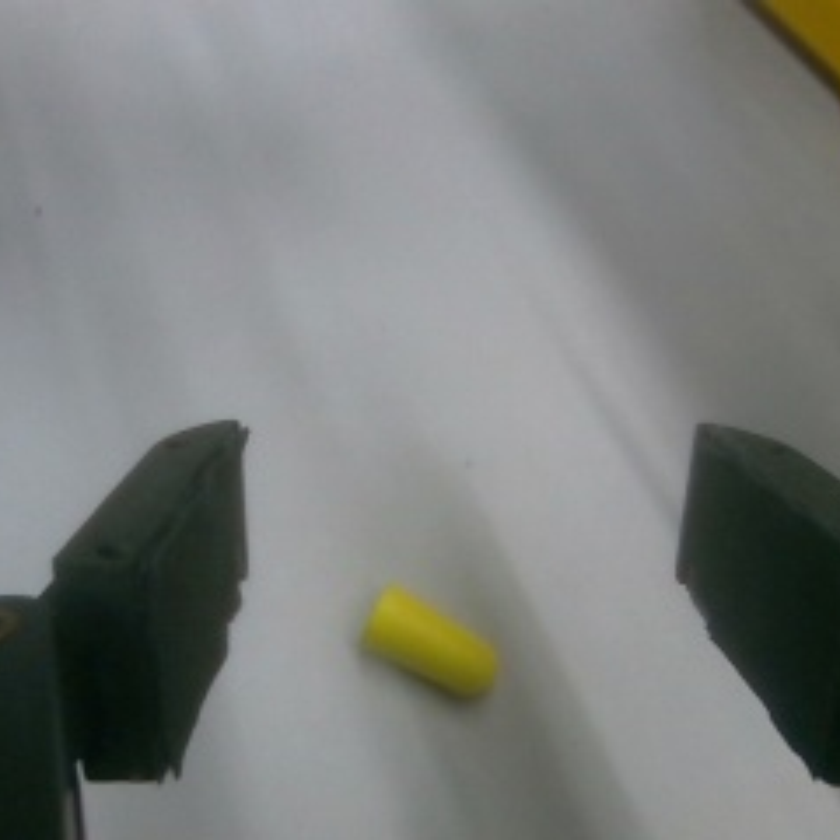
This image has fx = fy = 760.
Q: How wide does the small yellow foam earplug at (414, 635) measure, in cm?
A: 1.1 centimeters
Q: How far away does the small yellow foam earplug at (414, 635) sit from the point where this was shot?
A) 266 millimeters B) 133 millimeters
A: B
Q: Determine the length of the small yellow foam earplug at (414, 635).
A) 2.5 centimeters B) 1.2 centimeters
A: A
